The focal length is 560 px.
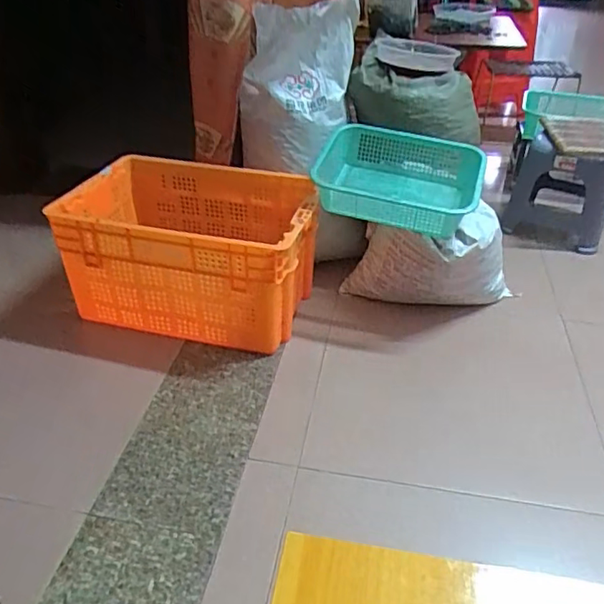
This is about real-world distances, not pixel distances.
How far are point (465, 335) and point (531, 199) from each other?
1.043m

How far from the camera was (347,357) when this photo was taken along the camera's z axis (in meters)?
1.436

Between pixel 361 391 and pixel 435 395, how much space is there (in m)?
0.179

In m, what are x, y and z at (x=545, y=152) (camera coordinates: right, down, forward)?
(0.860, -0.526, 1.986)

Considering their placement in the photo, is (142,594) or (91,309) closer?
(142,594)

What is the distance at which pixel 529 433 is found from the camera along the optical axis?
1.290 metres

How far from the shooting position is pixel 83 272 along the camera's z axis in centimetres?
134.7

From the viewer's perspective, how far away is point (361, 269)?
152.8cm

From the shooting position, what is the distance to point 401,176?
152.4 centimetres

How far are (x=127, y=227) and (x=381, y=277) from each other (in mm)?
660

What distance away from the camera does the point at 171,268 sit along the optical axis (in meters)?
1.281

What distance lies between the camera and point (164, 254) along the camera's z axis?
1262mm

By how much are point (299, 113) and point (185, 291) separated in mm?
542

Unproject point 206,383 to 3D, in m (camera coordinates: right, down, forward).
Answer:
(-0.219, 0.188, 1.298)

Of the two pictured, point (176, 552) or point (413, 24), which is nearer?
point (176, 552)

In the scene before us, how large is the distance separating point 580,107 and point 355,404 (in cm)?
190.0

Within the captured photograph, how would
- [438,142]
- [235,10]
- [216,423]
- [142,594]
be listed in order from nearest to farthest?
[142,594]
[216,423]
[235,10]
[438,142]

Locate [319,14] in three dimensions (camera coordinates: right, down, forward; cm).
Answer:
(4.3, -69.0, 135.4)

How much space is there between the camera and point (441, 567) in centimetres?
40.6

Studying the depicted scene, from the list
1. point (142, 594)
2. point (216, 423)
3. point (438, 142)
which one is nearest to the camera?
point (142, 594)

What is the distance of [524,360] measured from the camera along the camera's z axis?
54.96 inches

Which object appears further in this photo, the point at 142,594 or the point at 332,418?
the point at 332,418

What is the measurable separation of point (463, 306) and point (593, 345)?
0.417 meters
